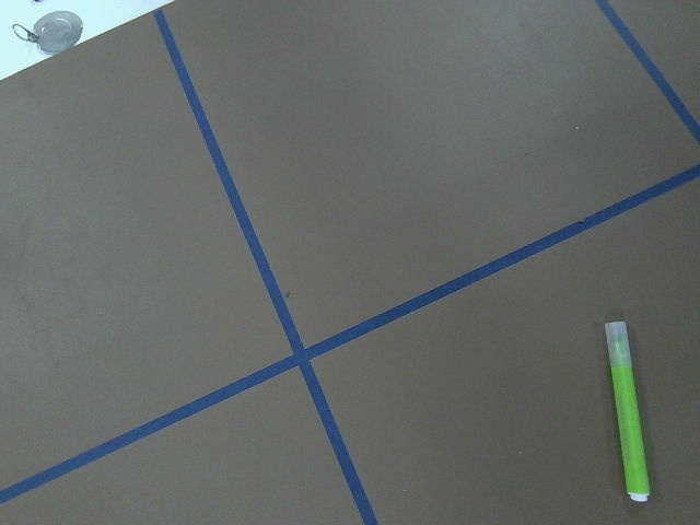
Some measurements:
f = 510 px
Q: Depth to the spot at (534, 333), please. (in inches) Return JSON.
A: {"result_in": 16.7}
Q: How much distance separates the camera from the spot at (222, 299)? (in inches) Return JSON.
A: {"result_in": 17.9}
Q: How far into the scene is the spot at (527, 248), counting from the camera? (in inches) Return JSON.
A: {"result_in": 17.4}
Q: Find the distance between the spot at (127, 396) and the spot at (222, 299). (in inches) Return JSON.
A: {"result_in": 4.6}
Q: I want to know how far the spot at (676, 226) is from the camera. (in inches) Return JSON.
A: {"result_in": 17.1}
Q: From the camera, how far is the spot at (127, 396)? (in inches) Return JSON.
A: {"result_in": 17.4}
